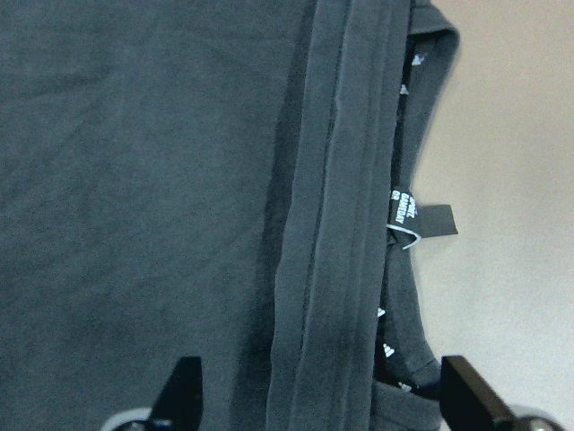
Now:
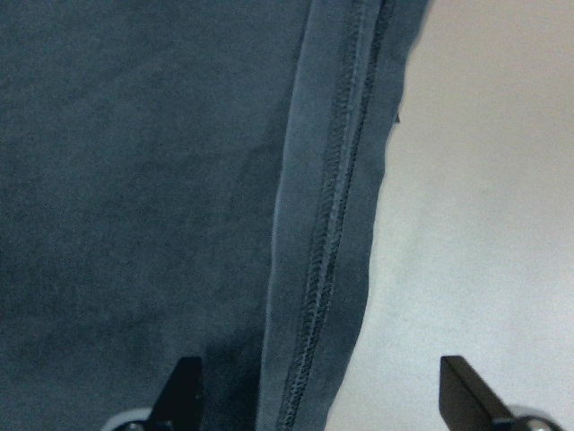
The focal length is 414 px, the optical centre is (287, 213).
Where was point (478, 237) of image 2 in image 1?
out of view
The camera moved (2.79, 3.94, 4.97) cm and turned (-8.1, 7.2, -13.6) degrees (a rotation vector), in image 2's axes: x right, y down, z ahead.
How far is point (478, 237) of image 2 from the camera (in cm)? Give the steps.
Match in image 1: out of view, so can't triangulate
Depth ≈ 20.1 cm
